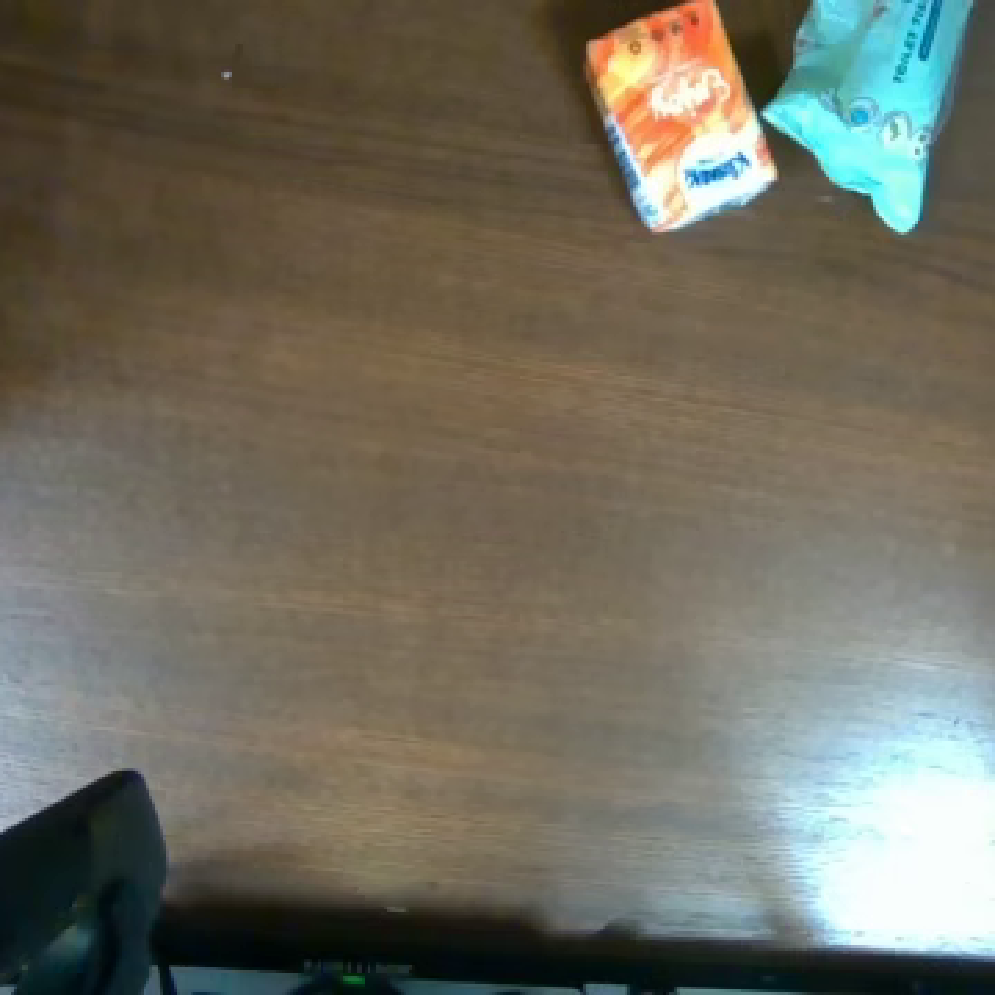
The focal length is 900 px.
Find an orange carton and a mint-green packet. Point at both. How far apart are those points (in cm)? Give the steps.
Orange carton: at (659, 67), depth ≈ 33.9 cm
Mint-green packet: at (863, 100), depth ≈ 33.8 cm
Difference across the image ≈ 7.8 cm
Depth difference = 33.9 - 33.8 = 0.1 cm
Straight-line distance = √(difference across the image² + depth difference²) = √(7.8² + 0.1²) = 7.8 cm
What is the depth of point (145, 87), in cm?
34.0
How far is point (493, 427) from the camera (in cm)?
37.5
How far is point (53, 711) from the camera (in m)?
0.362
